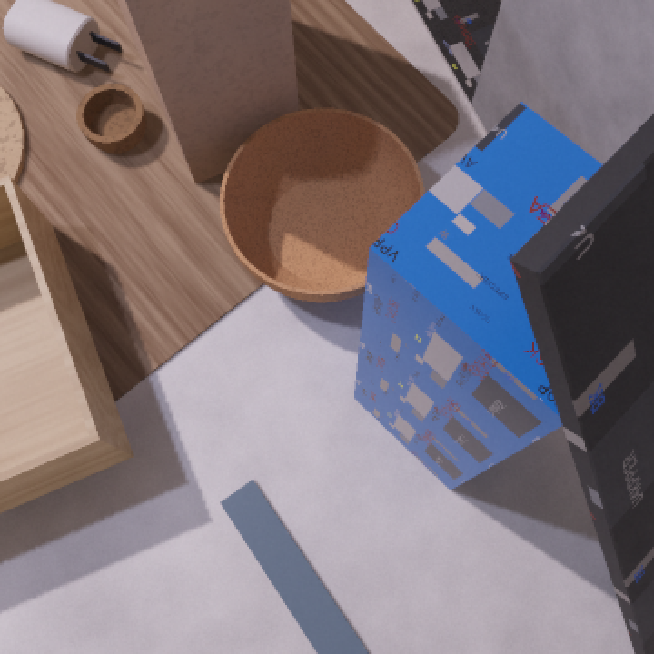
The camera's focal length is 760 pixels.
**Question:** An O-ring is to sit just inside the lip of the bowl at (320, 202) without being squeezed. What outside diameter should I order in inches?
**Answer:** 3 in

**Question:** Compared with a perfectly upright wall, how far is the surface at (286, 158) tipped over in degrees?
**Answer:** 35°

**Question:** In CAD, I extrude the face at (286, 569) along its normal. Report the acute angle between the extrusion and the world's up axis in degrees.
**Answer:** 0°

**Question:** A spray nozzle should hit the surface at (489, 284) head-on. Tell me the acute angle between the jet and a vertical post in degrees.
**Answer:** 0°

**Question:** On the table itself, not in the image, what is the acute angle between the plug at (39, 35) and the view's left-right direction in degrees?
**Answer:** 26°

